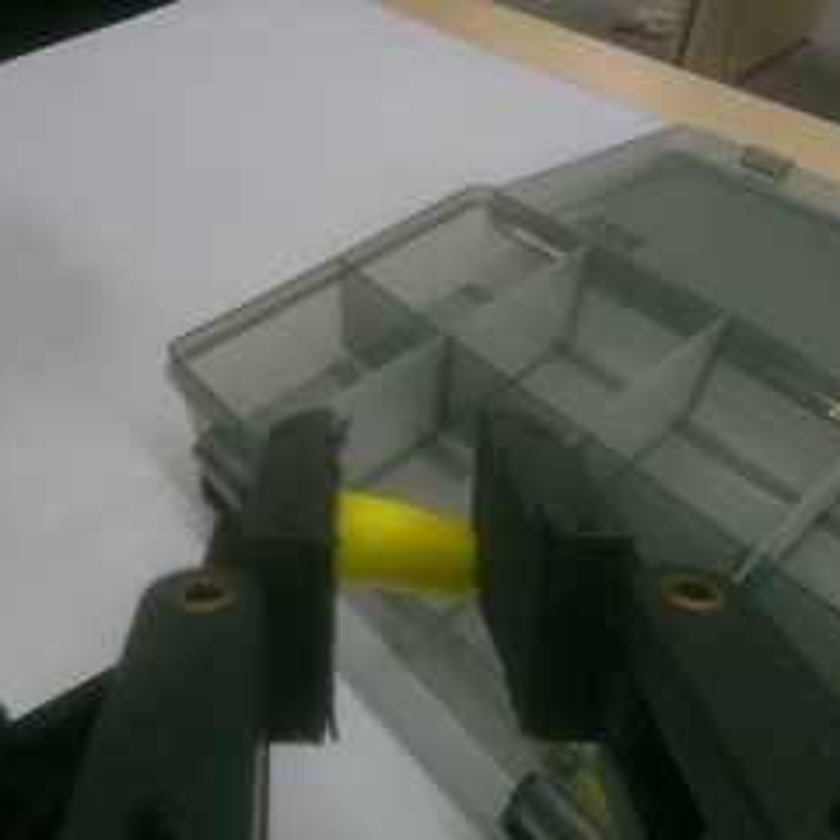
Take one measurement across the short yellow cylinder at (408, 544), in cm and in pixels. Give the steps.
Actual size ≈ 1.0 cm
Opposite edges: (401, 589), (415, 506)
Size in the image = √((415 - 401)² + (589 - 506)²) = 84 px
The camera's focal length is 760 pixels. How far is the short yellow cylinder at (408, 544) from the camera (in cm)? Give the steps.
Distance = focal length × actual size / size in the image = 760 × 1.0 / 84 = 9.0 cm
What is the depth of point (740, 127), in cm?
40.5
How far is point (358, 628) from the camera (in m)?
0.205
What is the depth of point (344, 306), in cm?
25.2
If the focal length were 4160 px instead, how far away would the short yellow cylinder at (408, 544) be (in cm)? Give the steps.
Distance = focal length × actual size / size in the image = 4160 × 1.0 / 84 = 49.5 cm
